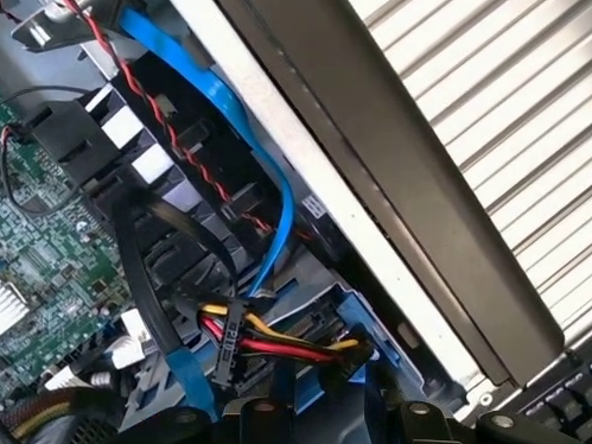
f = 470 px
In this image, the depth of the surface at 226,67 is roughly 0.15 meters.
In the real scene, the yellow-red power plug at 287,340 and the case wall at 368,181 are separated by 0.06 meters, point to point.
The camera's distance to the surface at 157,257 comes out to 0.23 meters.
